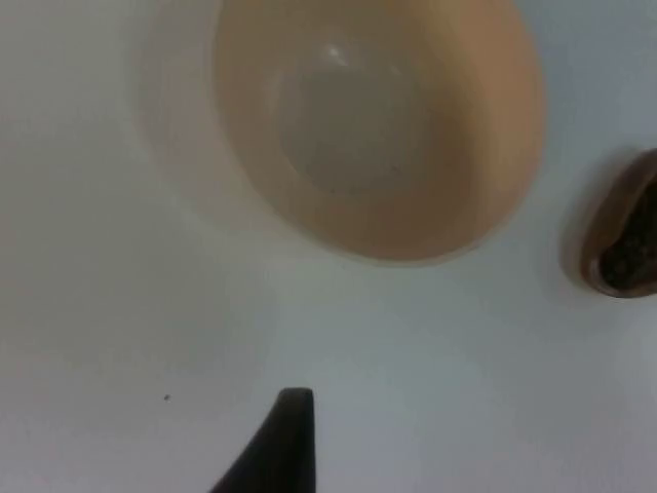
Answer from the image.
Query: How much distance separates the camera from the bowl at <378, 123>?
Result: 0.329 metres
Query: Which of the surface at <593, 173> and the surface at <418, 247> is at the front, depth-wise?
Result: the surface at <418, 247>
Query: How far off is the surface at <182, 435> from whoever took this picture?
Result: 0.288 metres
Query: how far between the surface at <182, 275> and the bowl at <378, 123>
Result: 0.127 metres
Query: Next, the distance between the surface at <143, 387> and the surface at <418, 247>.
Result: 0.141 metres
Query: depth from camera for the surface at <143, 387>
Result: 0.285 metres
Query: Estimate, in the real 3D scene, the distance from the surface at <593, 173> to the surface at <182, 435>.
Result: 0.265 metres
